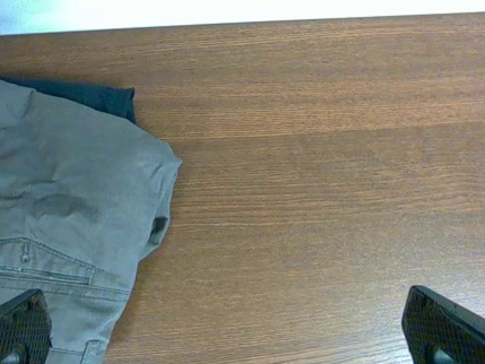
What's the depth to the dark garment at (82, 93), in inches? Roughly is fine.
About 15 inches
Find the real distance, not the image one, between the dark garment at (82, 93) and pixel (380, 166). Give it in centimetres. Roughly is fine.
About 35 centimetres
